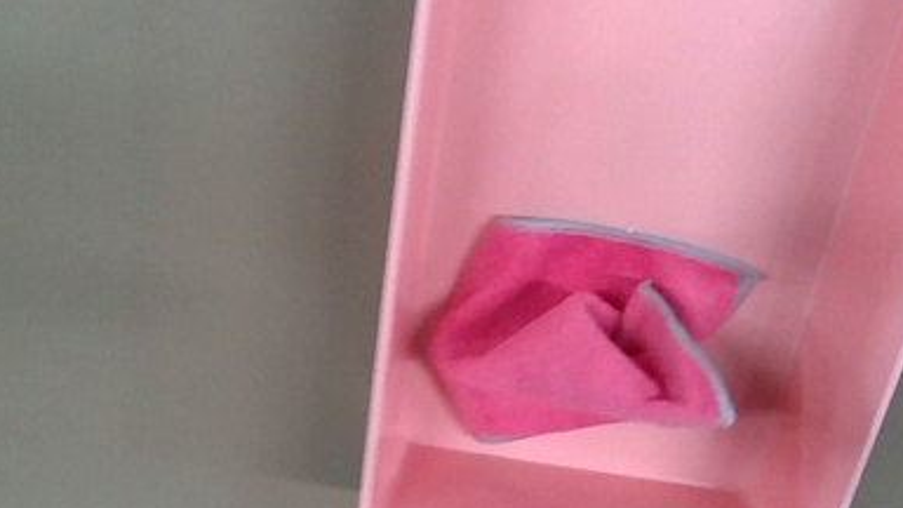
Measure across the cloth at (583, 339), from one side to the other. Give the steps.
Actual size ~ 11.5 cm
Edges: (571, 432), (599, 229)
Size in pixels = sqrt((599 - 571)**2 + (432 - 229)**2) = 205 px
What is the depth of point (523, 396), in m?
0.476
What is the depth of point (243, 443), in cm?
58.1
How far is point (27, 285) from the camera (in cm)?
55.0
